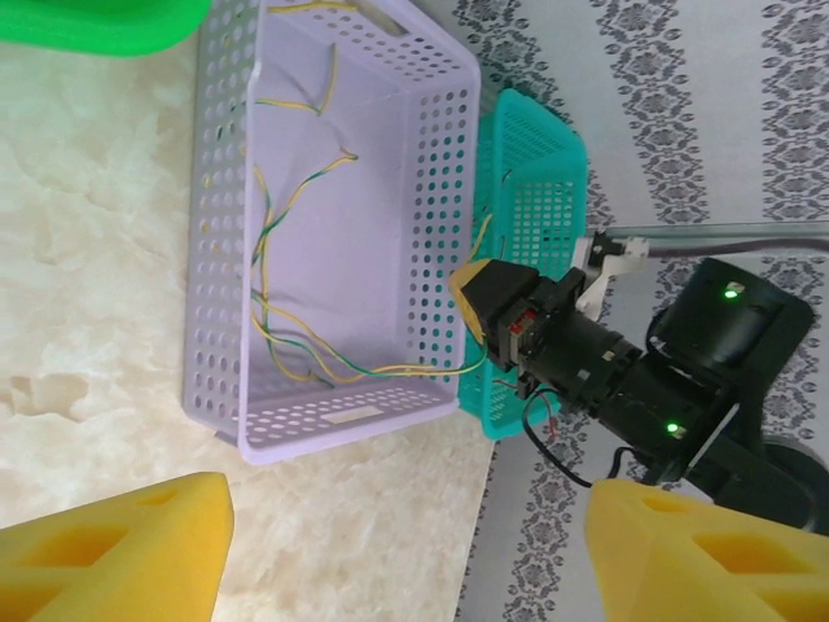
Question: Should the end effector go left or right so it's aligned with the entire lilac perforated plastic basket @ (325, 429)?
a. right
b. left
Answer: b.

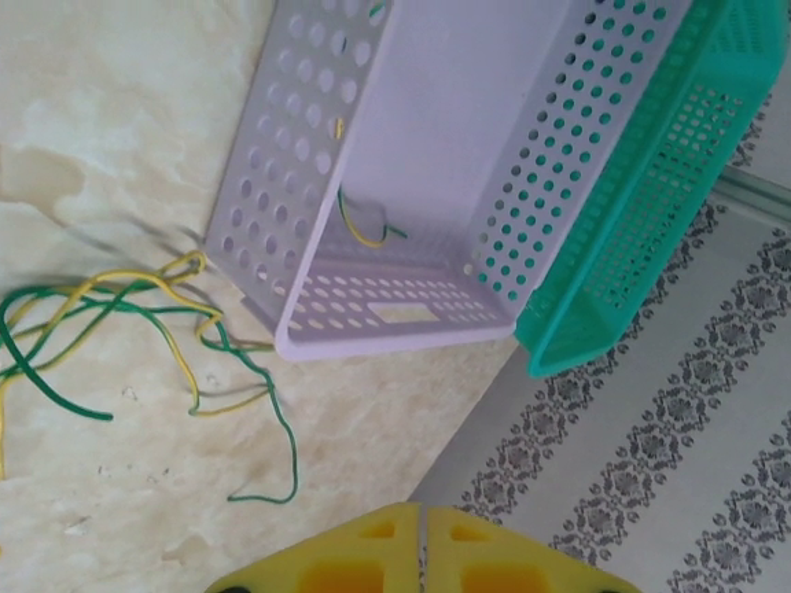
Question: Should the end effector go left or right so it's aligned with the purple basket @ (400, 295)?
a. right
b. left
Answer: b.

